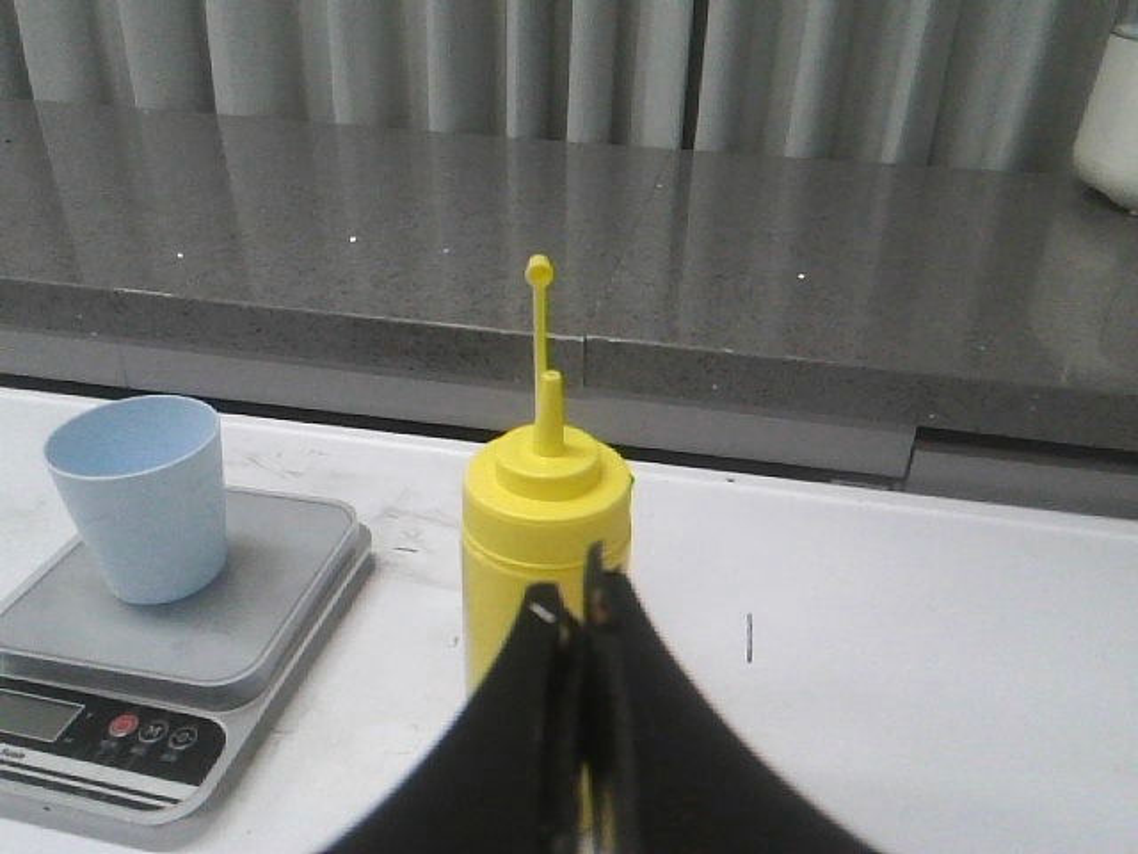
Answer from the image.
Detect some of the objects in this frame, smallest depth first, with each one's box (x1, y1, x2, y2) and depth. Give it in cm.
yellow squeeze bottle: [462, 254, 633, 692]; 29.7 cm
light blue cup: [44, 395, 228, 605]; 38.3 cm
silver digital kitchen scale: [0, 489, 373, 849]; 38.6 cm

